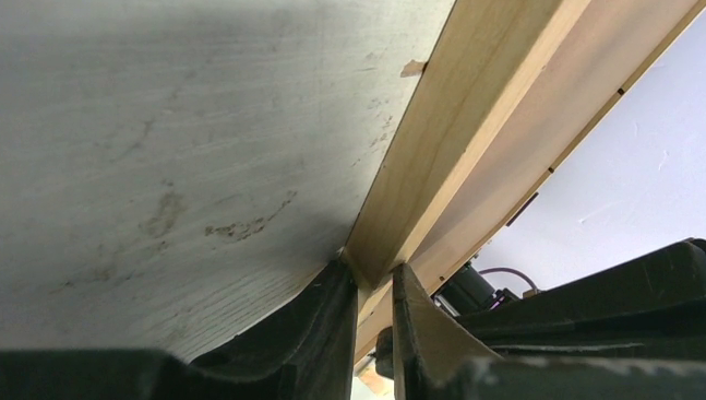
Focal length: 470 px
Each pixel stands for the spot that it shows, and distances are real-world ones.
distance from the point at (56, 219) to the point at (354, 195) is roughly 0.07 m
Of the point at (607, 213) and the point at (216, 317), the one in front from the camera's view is the point at (216, 317).
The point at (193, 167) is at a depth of 0.07 m.
